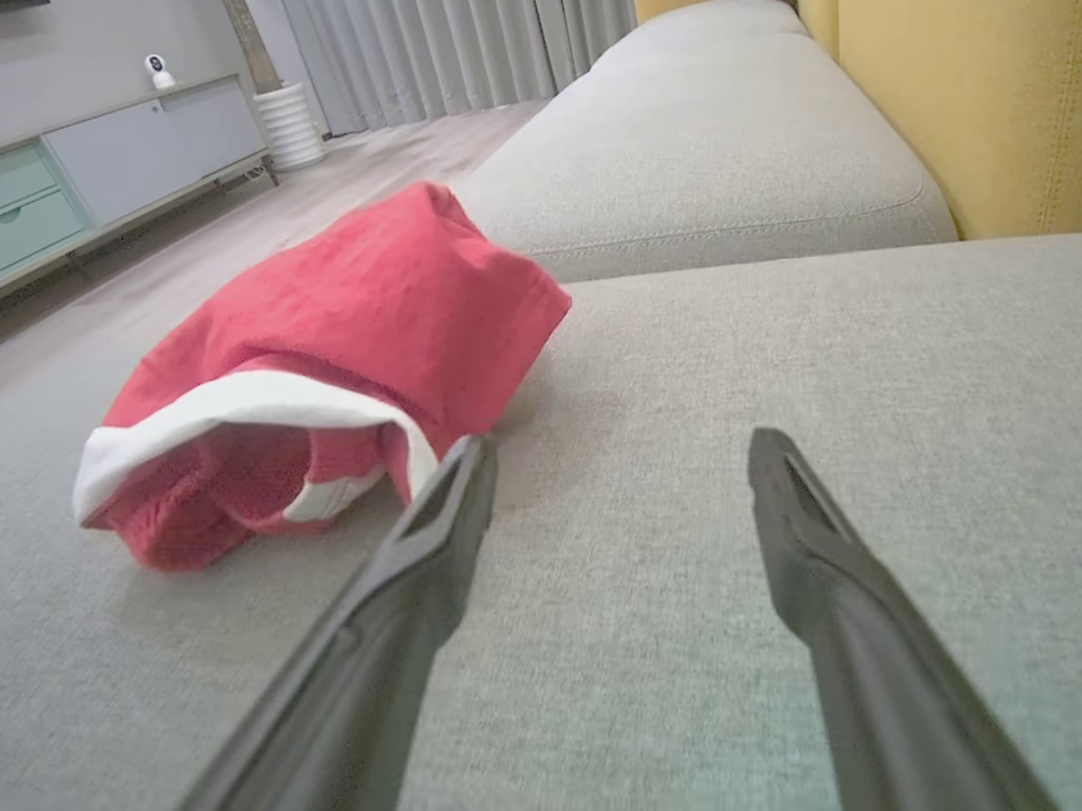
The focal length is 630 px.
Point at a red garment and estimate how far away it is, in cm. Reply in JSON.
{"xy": [353, 354], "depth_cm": 21.5}
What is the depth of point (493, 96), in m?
3.610
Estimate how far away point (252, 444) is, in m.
0.216
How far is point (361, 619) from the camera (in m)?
0.072
